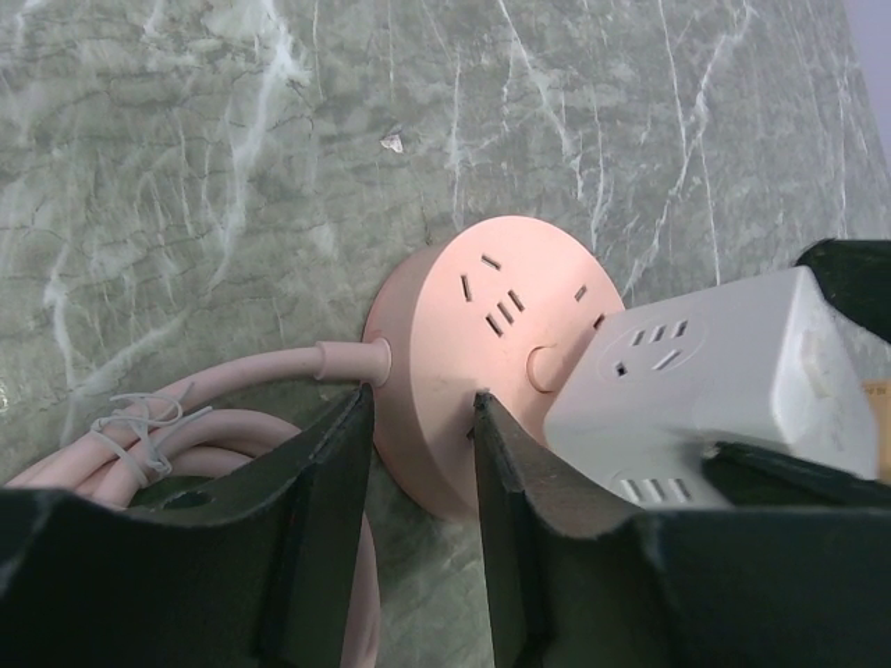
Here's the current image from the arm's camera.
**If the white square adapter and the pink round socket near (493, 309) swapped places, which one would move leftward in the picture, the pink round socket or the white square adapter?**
The white square adapter.

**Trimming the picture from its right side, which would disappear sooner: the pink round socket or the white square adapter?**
The white square adapter.

